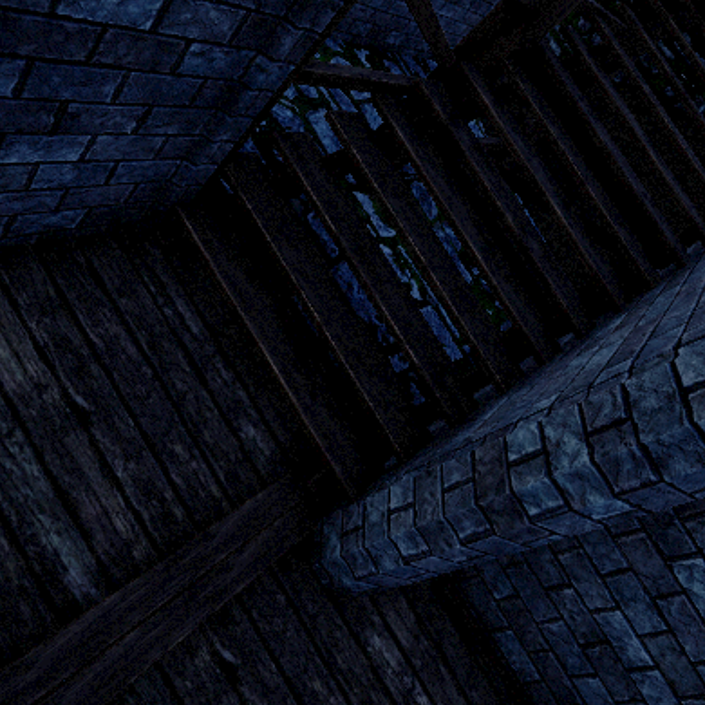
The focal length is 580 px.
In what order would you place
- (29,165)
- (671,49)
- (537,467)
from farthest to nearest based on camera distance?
(671,49), (29,165), (537,467)

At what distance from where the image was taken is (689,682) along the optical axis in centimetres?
300

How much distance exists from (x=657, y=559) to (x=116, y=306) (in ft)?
10.3

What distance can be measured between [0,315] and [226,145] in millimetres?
1363

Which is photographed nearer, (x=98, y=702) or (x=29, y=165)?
(x=98, y=702)

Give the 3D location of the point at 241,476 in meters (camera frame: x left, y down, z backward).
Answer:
(0.59, 0.66, -3.18)

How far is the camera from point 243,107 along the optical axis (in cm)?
283

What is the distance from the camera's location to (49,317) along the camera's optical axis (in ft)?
9.56

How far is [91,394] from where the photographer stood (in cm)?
287

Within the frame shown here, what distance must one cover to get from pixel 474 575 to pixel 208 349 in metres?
2.16

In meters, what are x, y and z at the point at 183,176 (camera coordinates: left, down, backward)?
(0.90, -0.95, -3.15)

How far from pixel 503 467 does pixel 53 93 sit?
2255 mm

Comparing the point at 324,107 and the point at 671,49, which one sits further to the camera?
the point at 671,49

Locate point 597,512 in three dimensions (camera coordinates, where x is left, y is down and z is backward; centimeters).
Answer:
(-95, 61, -219)

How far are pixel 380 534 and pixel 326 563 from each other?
0.46 meters

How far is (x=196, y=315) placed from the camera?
11.4 ft

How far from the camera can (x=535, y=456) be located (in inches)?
89.8

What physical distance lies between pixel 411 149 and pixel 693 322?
2.24 meters

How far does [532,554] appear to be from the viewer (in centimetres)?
335

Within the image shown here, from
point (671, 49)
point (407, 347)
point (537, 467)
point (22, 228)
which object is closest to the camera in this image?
point (537, 467)

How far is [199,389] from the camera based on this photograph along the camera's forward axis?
3.26 metres

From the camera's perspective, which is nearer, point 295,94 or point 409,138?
point 409,138

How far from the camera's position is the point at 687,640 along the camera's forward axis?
2940 mm
